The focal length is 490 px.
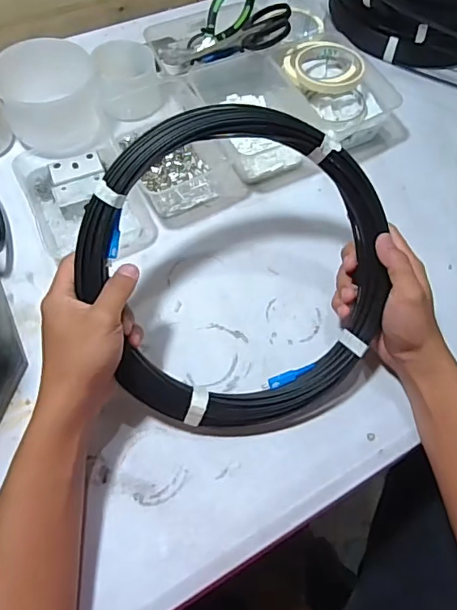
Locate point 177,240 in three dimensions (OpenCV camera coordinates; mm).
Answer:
(-61, -79, 587)

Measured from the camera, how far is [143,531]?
0.45 m

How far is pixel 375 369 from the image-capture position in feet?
1.64

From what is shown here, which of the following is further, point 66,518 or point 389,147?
point 389,147

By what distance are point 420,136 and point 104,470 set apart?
0.56m

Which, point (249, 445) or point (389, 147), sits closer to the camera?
point (249, 445)

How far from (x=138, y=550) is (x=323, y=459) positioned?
0.556 feet

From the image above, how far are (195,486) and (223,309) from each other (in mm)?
173

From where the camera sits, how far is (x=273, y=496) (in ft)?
1.48

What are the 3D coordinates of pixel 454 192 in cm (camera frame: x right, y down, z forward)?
(28.9, -14.5, 60.6)

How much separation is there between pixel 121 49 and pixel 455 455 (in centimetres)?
62.0

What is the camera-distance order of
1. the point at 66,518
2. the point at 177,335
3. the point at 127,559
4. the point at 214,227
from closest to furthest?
the point at 66,518
the point at 127,559
the point at 177,335
the point at 214,227

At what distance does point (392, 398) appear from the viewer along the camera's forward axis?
488 mm

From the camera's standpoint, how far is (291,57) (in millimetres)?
615

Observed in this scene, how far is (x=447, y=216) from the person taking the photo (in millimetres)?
590

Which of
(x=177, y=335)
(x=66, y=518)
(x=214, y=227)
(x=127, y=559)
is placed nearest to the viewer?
(x=66, y=518)

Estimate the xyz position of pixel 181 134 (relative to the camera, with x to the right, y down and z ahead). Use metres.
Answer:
(-0.042, -0.153, 0.426)

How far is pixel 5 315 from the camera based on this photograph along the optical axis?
530 mm

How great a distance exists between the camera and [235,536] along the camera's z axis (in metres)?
0.44

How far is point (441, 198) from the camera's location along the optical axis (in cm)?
60.3

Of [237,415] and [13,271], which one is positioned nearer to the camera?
[237,415]

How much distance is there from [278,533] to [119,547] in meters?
0.13

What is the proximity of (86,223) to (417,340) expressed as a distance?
0.994 feet
